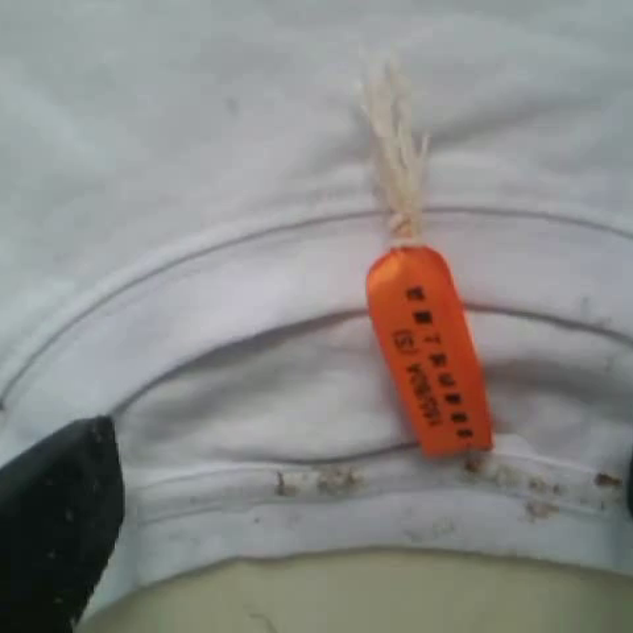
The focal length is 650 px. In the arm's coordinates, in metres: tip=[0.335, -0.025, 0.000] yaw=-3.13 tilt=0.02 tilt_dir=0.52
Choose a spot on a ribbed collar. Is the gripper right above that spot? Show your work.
Ribbed collar: pixel (277, 496)
Going straight down, the gripper lands at: (376, 438)
Gap right in the picture ≈ -0.020 m
Gap up in the picture ≈ -0.016 m
Picture right, in the arm's axes = (cos(yaw), sin(yaw)) = (cos(-3.13), sin(-3.13)) = (-1.000, -0.012)
Picture up, in the arm's axes = (-sin(yaw), cos(yaw)) = (0.012, -1.000)
Move = gap right · picture right + gap up · picture up = -0.020 · (-1.000, -0.012) + (-0.016) · (0.012, -1.000) = (0.020, 0.016) m
New position = tip + move = (0.335, -0.025) + (0.020, 0.016) = (0.355, -0.009) m
Distance to move = √(0.020² + 0.016²) = 0.026 m
Lined up (within 0.02 m)? 0.026 ≥ 0.02, so no
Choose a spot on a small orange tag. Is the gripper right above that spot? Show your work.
Small orange tag: pixel (429, 350)
Going straight down, the gripper lands at: (376, 438)
Gap right in the picture ≈ 0.009 m
Gap up in the picture ≈ 0.024 m
Picture right, in the arm's axes = (cos(yaw), sin(yaw)) = (cos(-3.13), sin(-3.13)) = (-1.000, -0.012)
Picture up, in the arm's axes = (-sin(yaw), cos(yaw)) = (0.012, -1.000)
Move = gap right · picture right + gap up · picture up = 0.009 · (-1.000, -0.012) + 0.024 · (0.012, -1.000) = (-0.009, -0.024) m
New position = tip + move = (0.335, -0.025) + (-0.009, -0.024) = (0.326, -0.049) m
Distance to move = √((-0.009)² + (-0.024)²) = 0.026 m
Lined up (within 0.02 m)? 0.026 ≥ 0.02, so no
